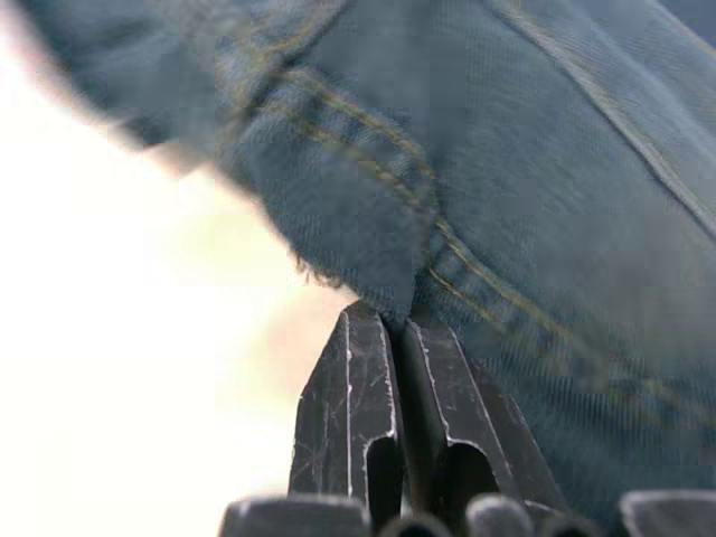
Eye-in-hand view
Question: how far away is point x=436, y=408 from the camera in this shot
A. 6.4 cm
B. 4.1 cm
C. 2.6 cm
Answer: A. 6.4 cm

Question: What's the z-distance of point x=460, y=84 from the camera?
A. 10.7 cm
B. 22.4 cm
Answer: A. 10.7 cm

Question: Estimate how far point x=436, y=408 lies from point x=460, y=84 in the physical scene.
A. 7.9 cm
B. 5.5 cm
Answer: A. 7.9 cm

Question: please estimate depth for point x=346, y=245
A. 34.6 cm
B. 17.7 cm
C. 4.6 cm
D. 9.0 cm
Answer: D. 9.0 cm

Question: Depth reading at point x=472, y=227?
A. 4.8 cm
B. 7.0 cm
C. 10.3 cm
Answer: C. 10.3 cm

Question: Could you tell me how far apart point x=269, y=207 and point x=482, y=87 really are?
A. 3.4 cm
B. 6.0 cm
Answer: B. 6.0 cm

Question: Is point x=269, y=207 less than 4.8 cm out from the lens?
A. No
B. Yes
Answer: A. No

